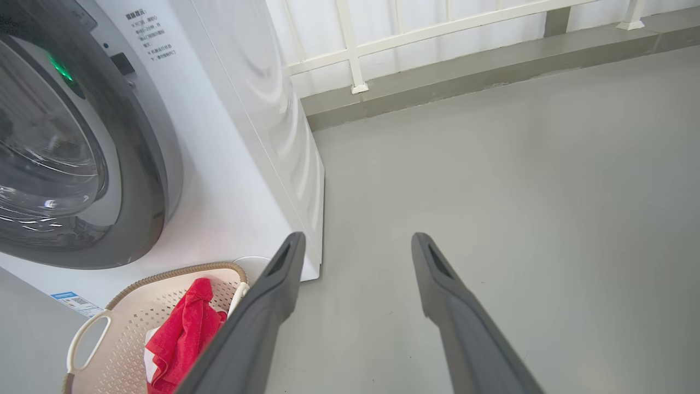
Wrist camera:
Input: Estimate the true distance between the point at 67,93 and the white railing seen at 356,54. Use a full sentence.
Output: Taking depth into account, the point at 67,93 and the white railing seen at 356,54 are 1.118 m apart.
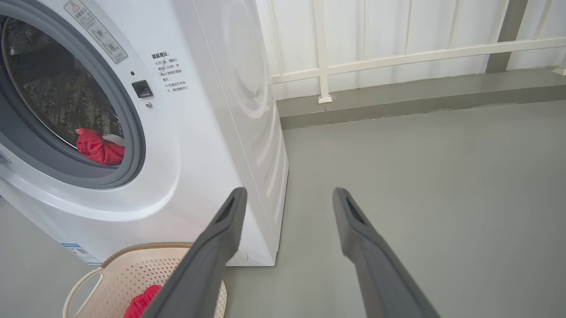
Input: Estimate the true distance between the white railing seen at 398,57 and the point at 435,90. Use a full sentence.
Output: Taking depth into account, the white railing seen at 398,57 and the point at 435,90 are 0.259 m apart.
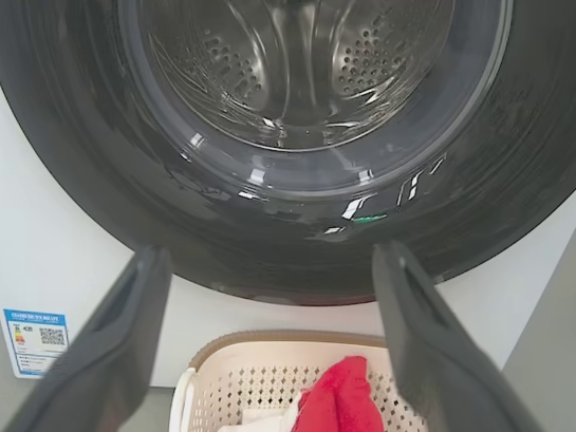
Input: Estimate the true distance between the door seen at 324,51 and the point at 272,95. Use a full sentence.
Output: Taking depth into account, the door seen at 324,51 and the point at 272,95 are 0.066 m apart.
